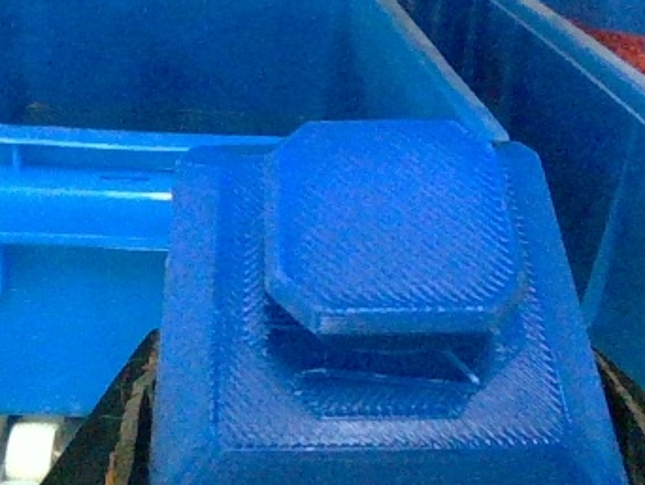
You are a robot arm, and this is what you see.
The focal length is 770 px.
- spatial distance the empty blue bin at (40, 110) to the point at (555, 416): 685 millimetres
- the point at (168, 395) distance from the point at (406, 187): 28 millimetres
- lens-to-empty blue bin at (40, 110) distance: 679 millimetres
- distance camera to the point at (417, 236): 68 millimetres
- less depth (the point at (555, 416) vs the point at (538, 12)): the point at (555, 416)
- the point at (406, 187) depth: 71 millimetres
